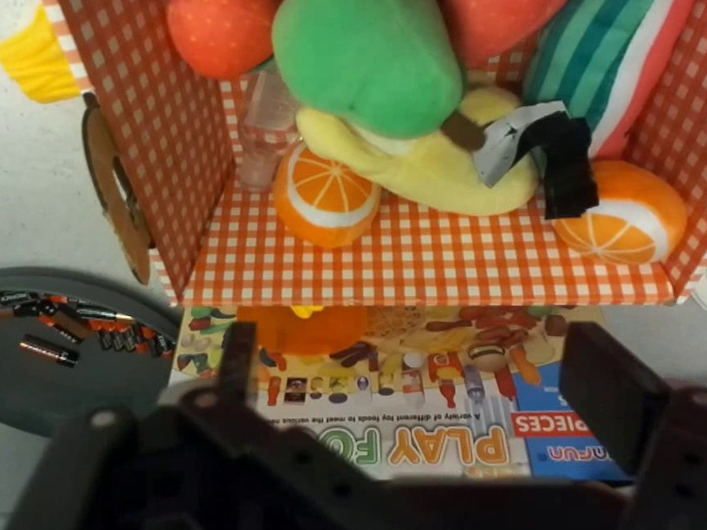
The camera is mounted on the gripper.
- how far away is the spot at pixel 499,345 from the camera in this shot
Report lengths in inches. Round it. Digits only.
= 14
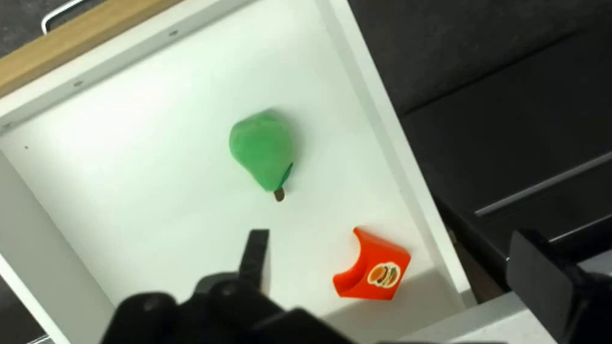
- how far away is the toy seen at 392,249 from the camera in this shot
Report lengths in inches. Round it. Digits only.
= 20
